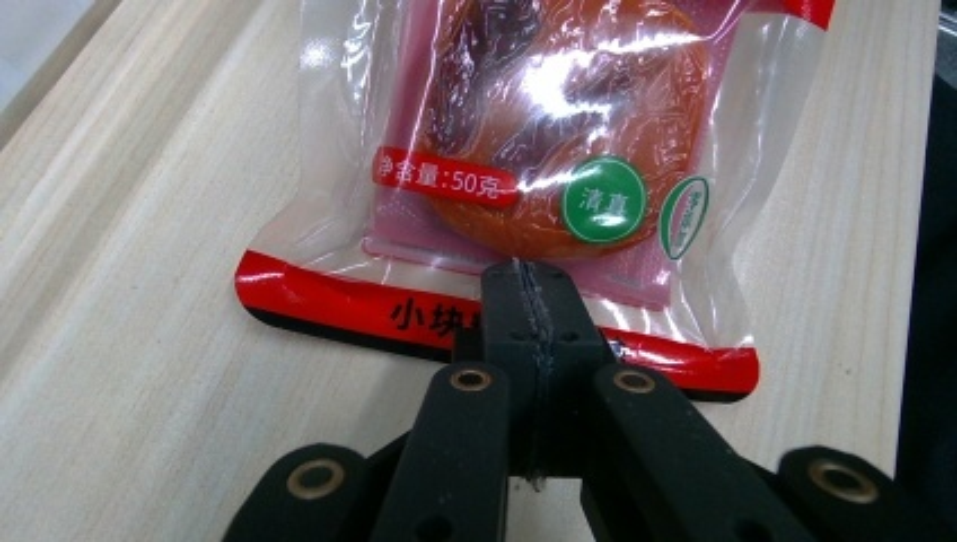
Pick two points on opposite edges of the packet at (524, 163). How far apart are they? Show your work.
Real span ≈ 12.1 cm
Endpoints: (302, 131), (764, 199)
Span in the image = √((764 − 302)² + (199 − 131)²) = 467 px
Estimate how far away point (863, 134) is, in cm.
13.9
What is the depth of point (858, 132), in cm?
13.9
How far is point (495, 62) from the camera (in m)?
0.09
